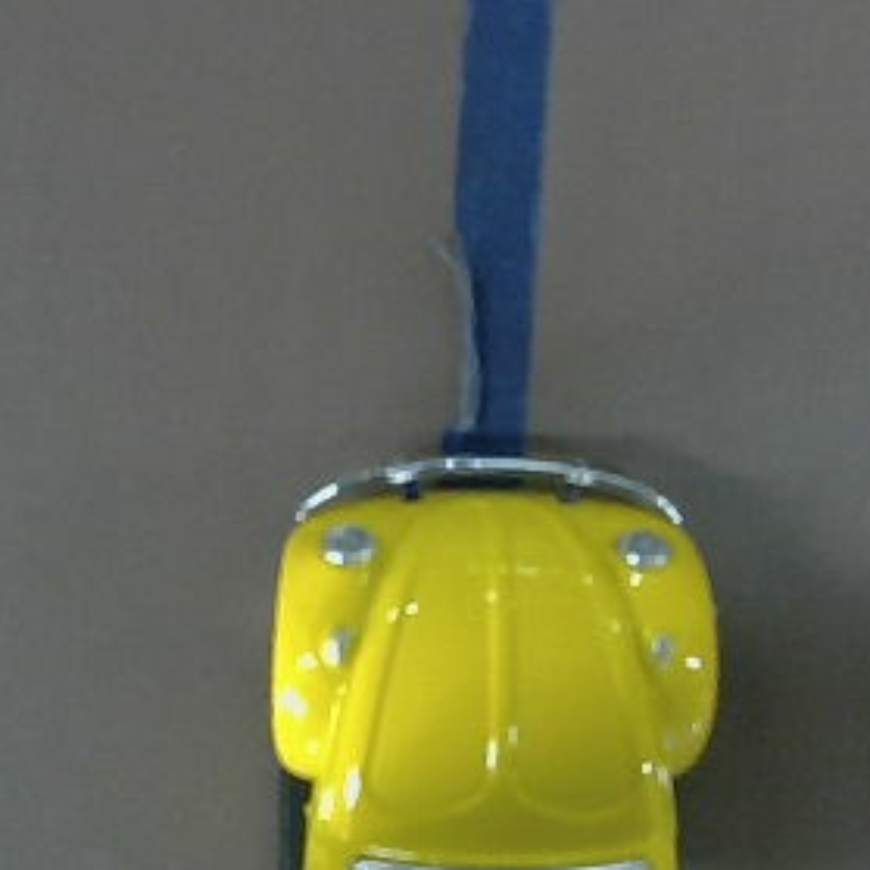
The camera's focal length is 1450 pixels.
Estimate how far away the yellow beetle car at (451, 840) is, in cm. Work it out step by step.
True span: about 3.6 cm
Edge pixels: (304, 840), (675, 840)
Span in pixels = 675 - 304 = 371 px
Depth = focal length * true span / span in pixels = 1450 * 3.6 / 371 = 14.1 cm
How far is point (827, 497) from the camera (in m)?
0.172
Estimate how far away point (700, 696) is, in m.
0.149
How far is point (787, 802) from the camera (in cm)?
17.7
